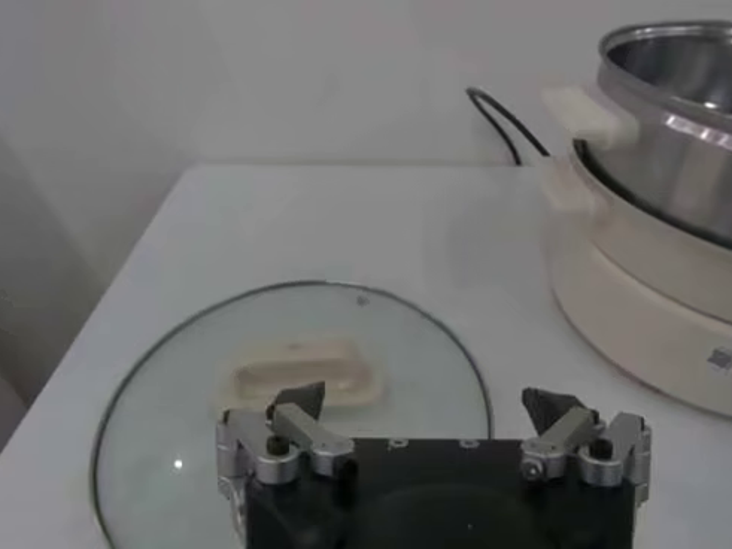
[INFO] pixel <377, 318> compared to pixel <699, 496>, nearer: Pixel <699, 496>.
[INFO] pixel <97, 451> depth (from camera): 0.346 meters.
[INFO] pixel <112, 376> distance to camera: 0.405 meters.
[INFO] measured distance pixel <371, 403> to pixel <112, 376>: 0.210 meters.
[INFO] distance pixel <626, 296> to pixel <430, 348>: 0.161 meters.
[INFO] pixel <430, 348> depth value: 0.415 meters.
